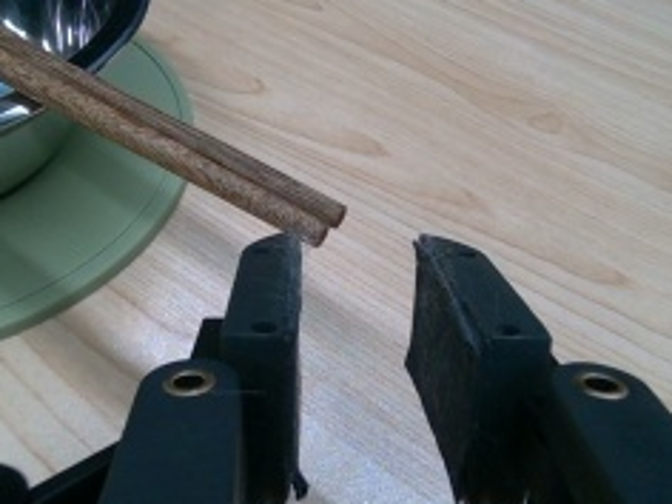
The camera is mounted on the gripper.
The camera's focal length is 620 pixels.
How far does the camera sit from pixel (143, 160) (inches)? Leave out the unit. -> 7
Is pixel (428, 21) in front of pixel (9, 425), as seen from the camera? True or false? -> false
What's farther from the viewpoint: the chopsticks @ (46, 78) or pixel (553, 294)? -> pixel (553, 294)
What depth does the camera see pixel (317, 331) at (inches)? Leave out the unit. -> 7
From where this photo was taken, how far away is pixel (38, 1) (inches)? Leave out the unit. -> 8
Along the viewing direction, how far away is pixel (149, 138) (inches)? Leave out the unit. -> 5
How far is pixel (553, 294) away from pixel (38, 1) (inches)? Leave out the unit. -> 7
